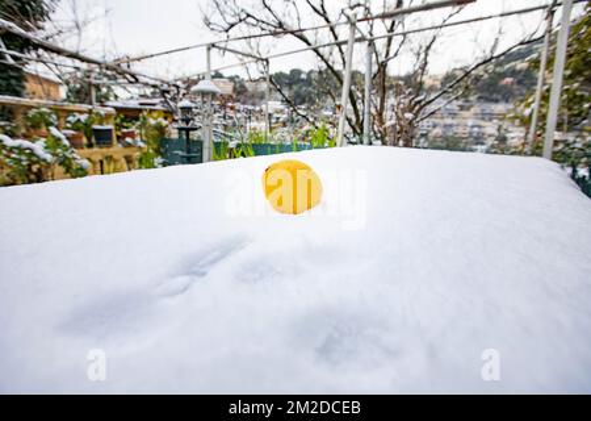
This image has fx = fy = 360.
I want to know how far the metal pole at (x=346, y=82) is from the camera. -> 3.72 m.
